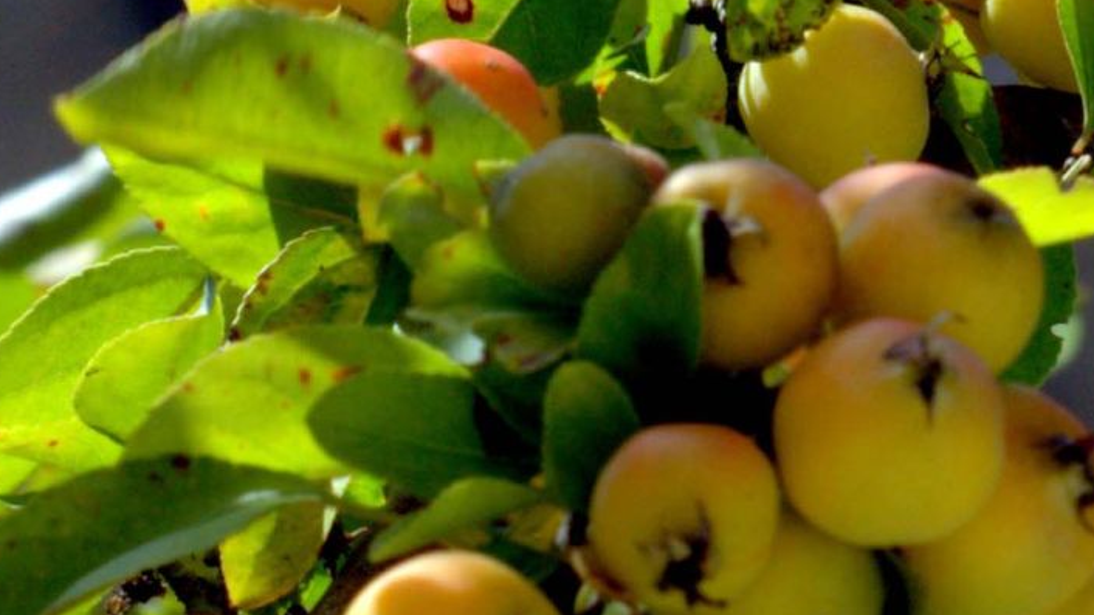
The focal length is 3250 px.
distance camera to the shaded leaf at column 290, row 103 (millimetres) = 350
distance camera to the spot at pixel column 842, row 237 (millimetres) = 344
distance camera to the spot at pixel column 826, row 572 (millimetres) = 331
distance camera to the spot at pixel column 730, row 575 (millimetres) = 324
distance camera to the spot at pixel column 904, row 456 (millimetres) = 317
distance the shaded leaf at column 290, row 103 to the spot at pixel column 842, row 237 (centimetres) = 6.1
